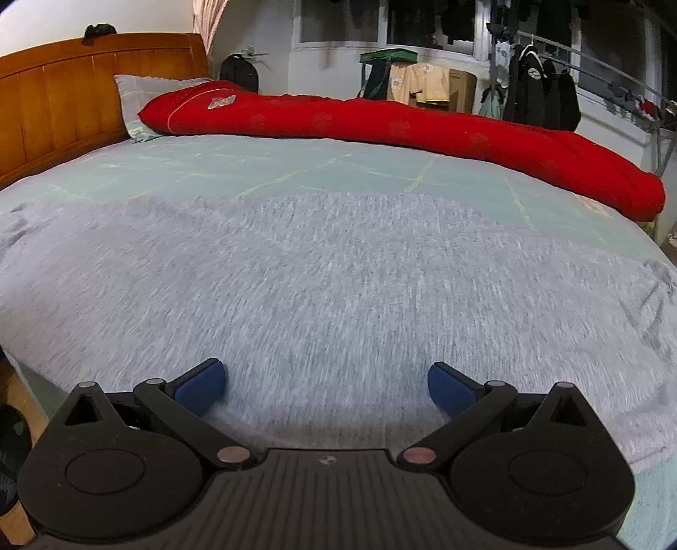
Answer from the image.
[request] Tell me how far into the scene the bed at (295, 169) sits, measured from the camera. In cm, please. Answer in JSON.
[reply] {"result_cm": 45.4}
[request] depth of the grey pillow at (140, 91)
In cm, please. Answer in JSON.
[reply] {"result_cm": 96.0}
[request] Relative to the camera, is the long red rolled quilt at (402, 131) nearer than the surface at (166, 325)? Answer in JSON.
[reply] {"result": false}
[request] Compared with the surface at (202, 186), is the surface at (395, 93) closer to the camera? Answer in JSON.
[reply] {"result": false}
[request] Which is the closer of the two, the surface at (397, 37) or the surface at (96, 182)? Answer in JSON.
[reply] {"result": "surface at (96, 182)"}
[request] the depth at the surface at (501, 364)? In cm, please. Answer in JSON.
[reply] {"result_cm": 14.8}
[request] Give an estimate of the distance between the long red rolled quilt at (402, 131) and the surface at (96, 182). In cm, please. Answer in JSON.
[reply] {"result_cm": 67.8}
